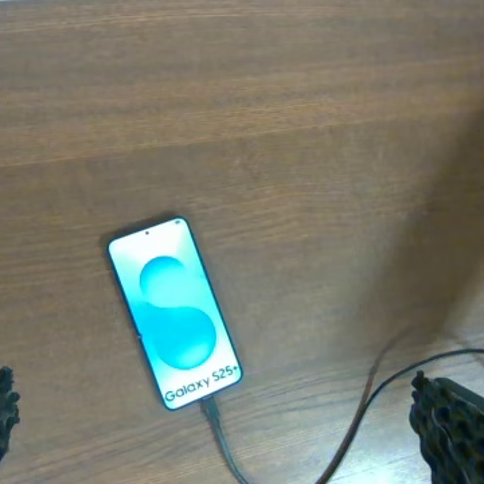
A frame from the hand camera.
To be level with the phone, the gripper must still advance 260 mm.
To be in line with the phone, the fingertips should slide 52 mm left.
